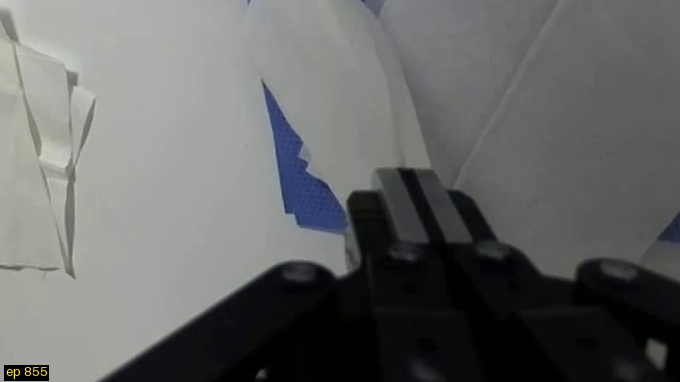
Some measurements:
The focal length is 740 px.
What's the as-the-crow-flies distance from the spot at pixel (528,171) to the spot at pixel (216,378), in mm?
265
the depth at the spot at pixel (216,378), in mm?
97
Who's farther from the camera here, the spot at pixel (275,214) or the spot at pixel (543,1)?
spot at pixel (275,214)
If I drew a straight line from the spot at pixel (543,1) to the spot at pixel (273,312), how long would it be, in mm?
237
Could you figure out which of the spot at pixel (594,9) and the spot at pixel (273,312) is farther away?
spot at pixel (594,9)
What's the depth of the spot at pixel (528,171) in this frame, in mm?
340
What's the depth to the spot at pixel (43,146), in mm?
440
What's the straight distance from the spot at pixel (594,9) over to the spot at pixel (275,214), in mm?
192
